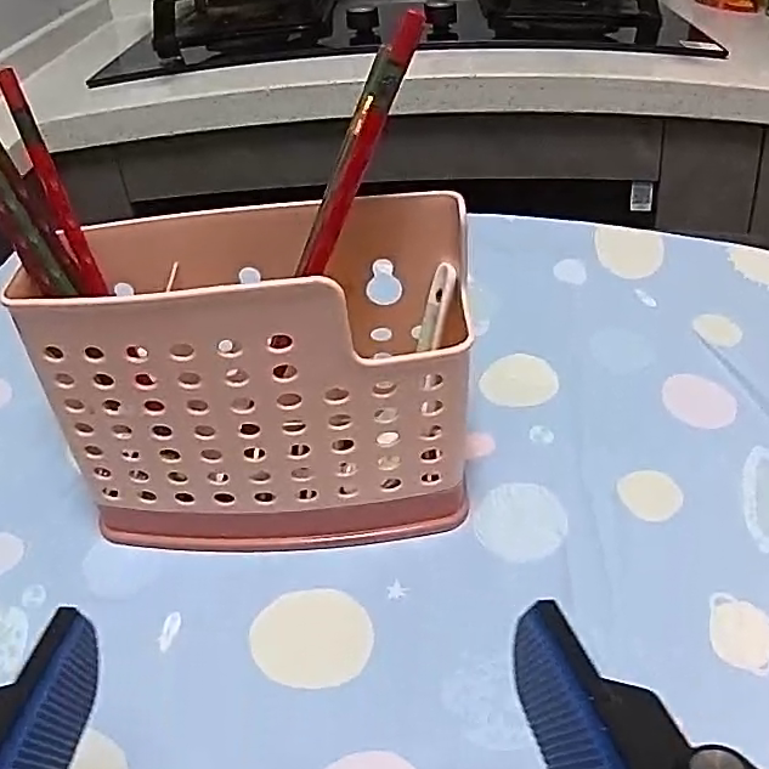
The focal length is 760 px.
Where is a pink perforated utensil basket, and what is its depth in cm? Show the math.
Pixel: (271, 412)
Endpoints: (47, 398), (467, 360)
Size in the image = √((467 − 47)² + (398 − 360)²) = 422 px
Actual size ≈ 17.5 cm
Depth = focal length × actual size ÷ size in the image = 760 × 17.5 ÷ 422 = 31.5 cm
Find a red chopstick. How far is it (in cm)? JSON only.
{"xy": [7, 78], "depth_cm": 28.1}
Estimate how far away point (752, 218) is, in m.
0.713
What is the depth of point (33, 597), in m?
0.346
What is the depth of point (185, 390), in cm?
29.5
